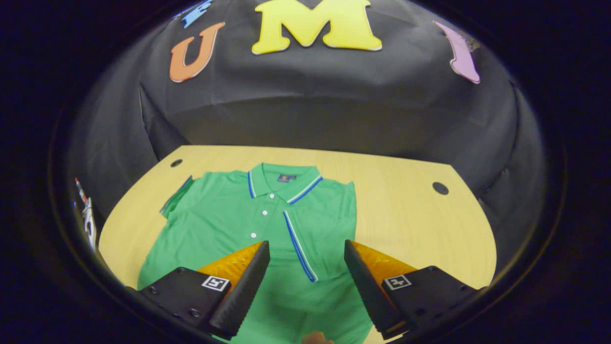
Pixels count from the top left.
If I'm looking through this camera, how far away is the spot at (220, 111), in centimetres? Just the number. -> 43.8
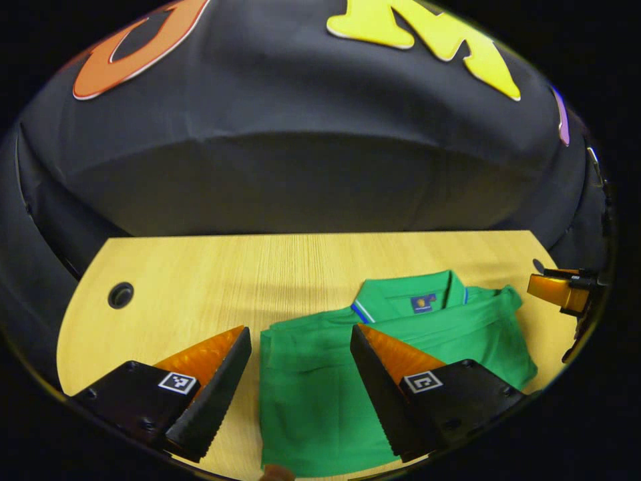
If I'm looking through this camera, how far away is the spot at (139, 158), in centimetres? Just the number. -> 19.3
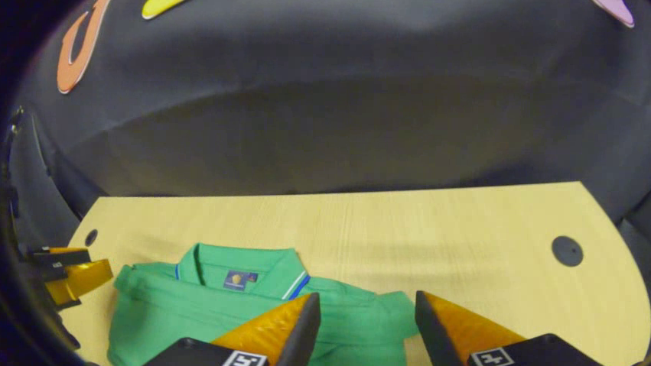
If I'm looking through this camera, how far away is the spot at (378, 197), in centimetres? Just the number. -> 33.8
